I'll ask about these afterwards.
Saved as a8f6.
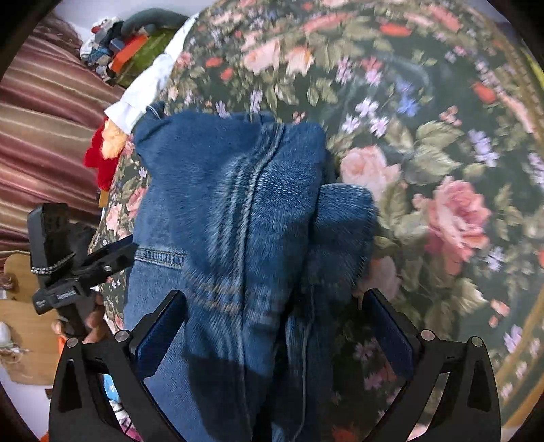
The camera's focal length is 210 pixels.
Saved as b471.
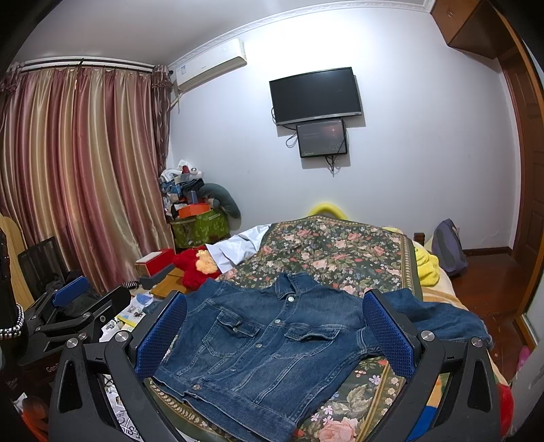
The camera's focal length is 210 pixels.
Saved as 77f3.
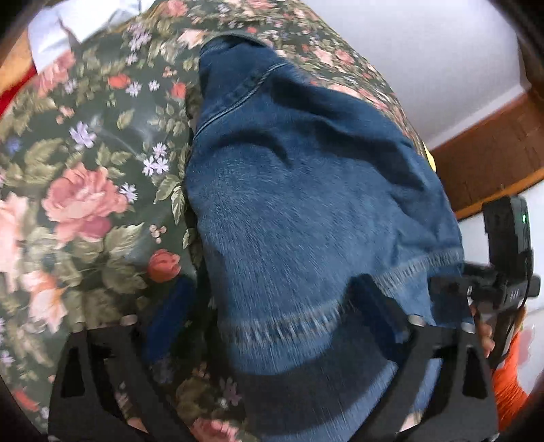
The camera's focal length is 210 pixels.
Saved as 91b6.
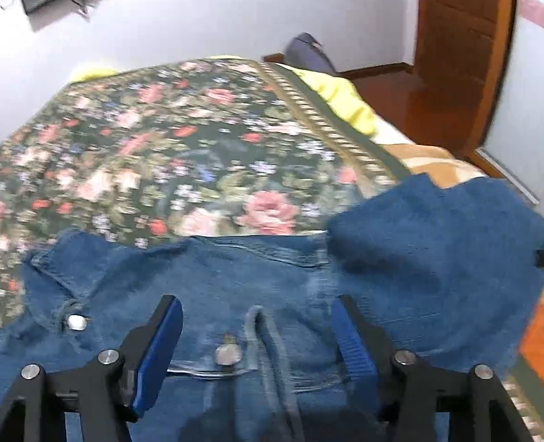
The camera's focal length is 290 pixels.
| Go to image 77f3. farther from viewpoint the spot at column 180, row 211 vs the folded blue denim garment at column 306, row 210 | the spot at column 180, row 211 |
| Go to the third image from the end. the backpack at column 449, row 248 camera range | 1.21 metres |
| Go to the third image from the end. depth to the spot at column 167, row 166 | 2.18 metres |
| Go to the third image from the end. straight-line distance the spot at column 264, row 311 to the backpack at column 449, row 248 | 1.54 metres |
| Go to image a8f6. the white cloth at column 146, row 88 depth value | 0.39 metres |
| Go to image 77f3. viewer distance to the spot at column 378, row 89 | 0.39 metres |
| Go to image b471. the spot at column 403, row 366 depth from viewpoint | 0.06 metres |
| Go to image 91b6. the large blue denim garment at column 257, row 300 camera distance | 0.21 metres |
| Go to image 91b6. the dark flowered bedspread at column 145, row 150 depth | 0.33 metres |
